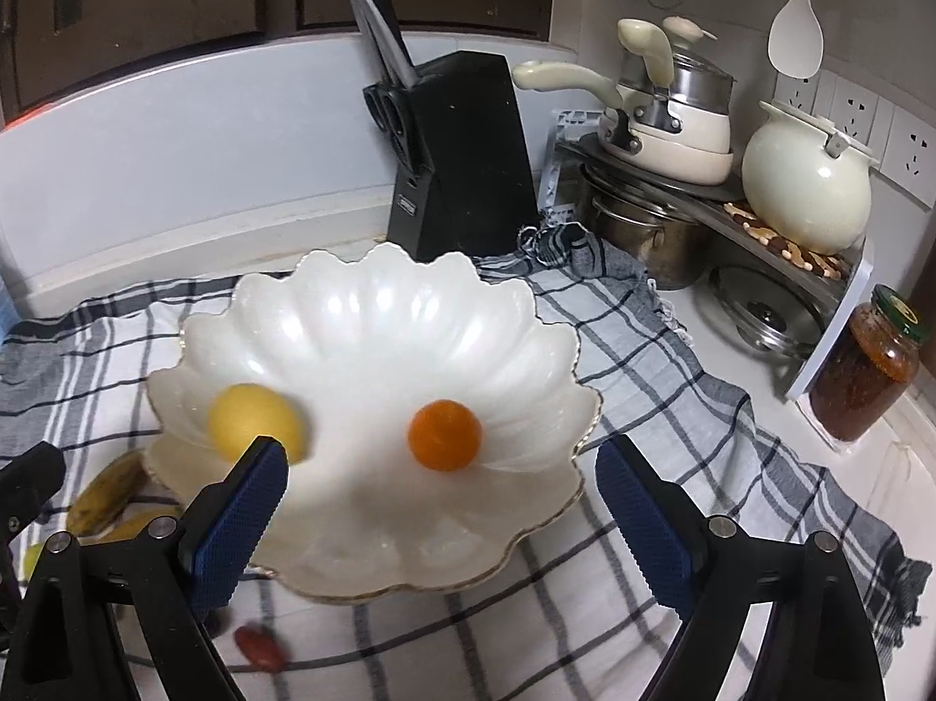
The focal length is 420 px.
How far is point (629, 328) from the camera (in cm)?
38.8
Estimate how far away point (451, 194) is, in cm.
40.3
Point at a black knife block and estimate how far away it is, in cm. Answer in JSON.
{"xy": [455, 161], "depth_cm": 38.1}
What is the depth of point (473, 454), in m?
0.251
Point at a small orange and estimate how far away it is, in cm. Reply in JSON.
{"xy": [444, 435], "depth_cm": 24.7}
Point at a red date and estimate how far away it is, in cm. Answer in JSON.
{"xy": [257, 647], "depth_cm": 15.3}
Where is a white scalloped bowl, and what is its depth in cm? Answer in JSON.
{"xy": [381, 330], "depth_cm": 35.1}
